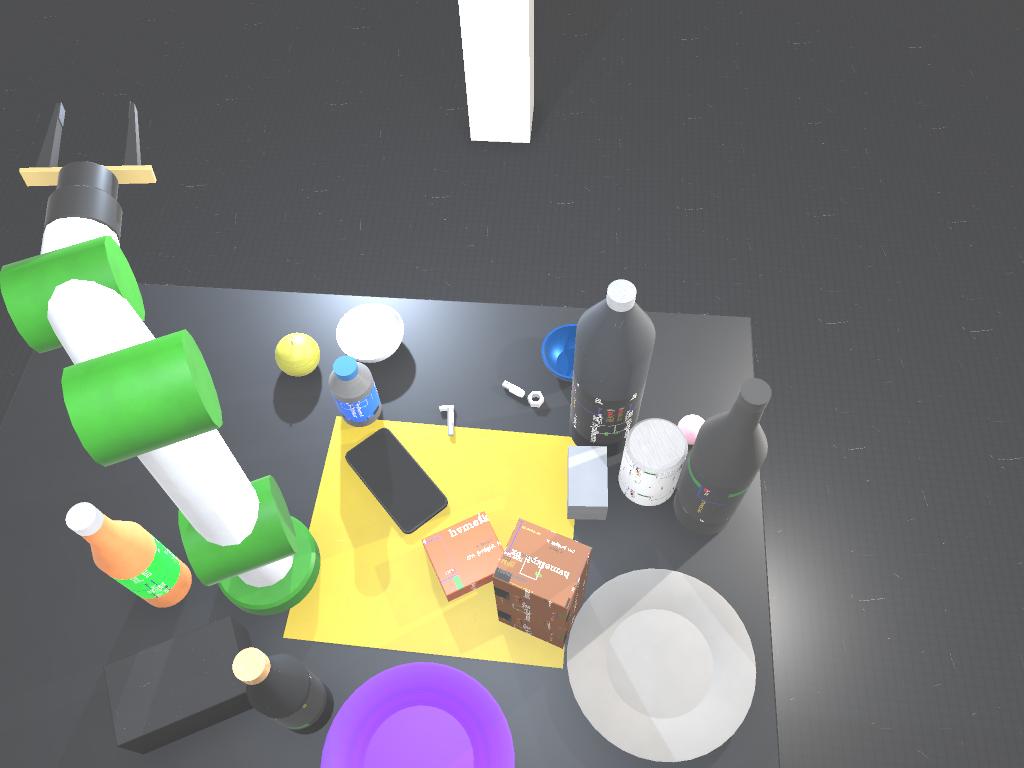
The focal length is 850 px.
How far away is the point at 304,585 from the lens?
1.017 metres

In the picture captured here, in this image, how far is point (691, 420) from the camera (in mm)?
1105

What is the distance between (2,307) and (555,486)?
1597 millimetres

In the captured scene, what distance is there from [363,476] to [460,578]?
0.196 m

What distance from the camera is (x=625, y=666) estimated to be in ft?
3.240

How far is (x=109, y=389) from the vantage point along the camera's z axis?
0.698 metres

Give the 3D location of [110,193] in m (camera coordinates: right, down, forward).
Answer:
(-0.431, -0.204, 0.911)

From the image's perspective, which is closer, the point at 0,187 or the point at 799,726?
the point at 799,726

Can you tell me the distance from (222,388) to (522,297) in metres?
0.937

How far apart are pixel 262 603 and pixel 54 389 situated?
47.4cm

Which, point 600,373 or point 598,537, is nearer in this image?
point 600,373

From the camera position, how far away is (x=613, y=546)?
1064 mm

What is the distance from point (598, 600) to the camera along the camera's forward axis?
101.6 cm

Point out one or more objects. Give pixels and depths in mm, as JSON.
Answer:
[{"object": "bottle", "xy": [610, 369], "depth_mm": 929}, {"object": "block", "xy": [587, 482], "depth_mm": 1058}]

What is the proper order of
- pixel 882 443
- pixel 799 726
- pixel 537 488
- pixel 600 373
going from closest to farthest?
pixel 600 373
pixel 537 488
pixel 799 726
pixel 882 443

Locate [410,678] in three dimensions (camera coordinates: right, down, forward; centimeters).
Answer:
(-11.7, 33.9, 97.7)

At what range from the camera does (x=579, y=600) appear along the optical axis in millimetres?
981

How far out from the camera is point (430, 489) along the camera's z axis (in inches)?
43.25
